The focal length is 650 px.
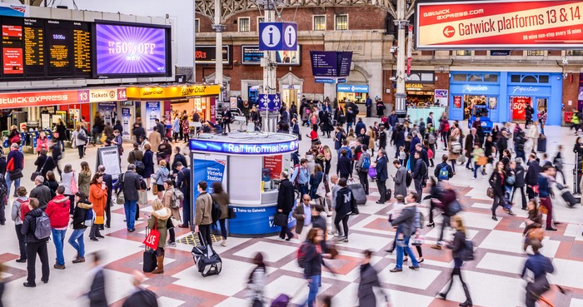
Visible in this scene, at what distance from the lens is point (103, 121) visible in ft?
99.3

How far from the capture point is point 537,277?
8547 mm

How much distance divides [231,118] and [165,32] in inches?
304

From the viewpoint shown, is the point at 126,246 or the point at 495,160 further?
the point at 495,160

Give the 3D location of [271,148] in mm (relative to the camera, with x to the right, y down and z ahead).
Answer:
(-437, -108, 14286)

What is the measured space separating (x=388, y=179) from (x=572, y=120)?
1740 cm

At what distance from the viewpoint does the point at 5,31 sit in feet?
81.4

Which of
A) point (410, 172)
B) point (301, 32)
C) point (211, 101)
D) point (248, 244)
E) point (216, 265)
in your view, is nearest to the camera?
point (216, 265)

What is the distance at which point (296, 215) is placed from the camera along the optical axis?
13362mm

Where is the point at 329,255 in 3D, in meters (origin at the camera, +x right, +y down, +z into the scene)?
(0.58, 1.57, 9.99)

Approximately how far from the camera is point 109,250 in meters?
13.4

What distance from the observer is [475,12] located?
18.2 metres

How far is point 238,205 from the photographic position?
14289 mm

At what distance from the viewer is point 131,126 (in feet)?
101

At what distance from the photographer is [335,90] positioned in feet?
154

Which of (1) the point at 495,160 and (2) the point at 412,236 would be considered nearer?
(2) the point at 412,236

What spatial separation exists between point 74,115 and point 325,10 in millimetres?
22411

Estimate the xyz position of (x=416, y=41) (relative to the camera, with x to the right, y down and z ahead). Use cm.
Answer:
(376, -338, 1944)

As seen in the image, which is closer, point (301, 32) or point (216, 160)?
point (216, 160)

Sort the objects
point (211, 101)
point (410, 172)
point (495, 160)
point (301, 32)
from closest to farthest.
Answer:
point (410, 172) → point (495, 160) → point (211, 101) → point (301, 32)

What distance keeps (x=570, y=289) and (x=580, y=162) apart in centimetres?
836

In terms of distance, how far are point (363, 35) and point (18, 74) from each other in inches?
1030

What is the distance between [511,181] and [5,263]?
11515 millimetres
